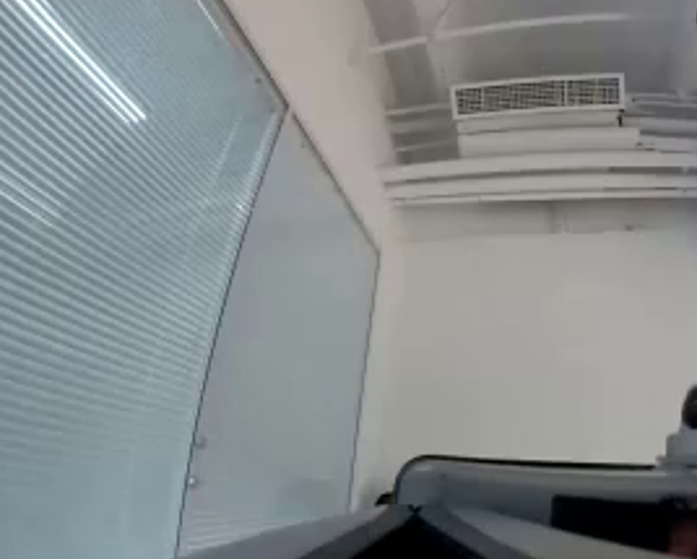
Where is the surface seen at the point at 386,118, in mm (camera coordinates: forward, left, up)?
(2569, -239, 1102)

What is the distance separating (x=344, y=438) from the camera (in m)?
1.960

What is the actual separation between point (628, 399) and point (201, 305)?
221.9 centimetres

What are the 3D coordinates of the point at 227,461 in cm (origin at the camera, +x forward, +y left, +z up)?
(117.1, 39.6, -57.4)

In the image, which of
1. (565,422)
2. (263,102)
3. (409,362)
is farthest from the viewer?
(409,362)

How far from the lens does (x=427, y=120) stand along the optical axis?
2.506 meters

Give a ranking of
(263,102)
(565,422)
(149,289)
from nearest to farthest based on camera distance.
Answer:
1. (149,289)
2. (263,102)
3. (565,422)

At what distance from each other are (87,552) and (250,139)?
4.206 feet

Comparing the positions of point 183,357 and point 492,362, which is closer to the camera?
point 183,357

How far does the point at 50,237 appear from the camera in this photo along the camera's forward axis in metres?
0.721

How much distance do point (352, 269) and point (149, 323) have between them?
1294mm

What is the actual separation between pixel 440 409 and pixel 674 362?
146.2 centimetres

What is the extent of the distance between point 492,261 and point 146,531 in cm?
235.1

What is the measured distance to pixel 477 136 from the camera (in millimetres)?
2186

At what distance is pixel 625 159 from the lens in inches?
76.31

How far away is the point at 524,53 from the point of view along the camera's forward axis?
84.68 inches

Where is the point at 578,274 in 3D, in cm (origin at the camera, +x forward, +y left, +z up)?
(227.8, -148.6, 4.6)

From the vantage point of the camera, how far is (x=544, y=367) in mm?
2083

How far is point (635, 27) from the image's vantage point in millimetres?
1747

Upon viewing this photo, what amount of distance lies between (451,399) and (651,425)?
1.184 metres

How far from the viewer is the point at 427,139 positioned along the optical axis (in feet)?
8.608

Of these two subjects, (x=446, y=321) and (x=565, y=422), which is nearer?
(x=565, y=422)

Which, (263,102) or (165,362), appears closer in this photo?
(165,362)
